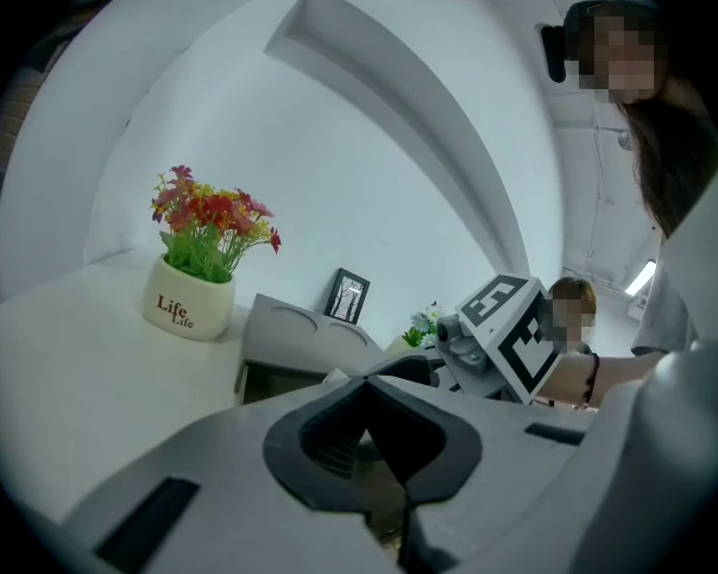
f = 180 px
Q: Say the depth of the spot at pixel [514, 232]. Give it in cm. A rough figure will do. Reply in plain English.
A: The camera sees the spot at pixel [514, 232] at a depth of 72 cm.
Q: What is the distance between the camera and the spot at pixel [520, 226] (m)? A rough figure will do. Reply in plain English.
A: From where the picture was taken, the spot at pixel [520, 226] is about 0.67 m away.
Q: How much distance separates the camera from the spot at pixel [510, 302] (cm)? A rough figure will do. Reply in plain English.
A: From the viewpoint of this photo, the spot at pixel [510, 302] is 10 cm away.
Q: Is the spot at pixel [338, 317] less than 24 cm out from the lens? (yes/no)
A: no
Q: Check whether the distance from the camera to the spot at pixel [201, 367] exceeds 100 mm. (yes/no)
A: yes
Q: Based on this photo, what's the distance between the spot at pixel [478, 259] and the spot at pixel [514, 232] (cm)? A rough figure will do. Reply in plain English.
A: The spot at pixel [478, 259] and the spot at pixel [514, 232] sit about 24 cm from each other.
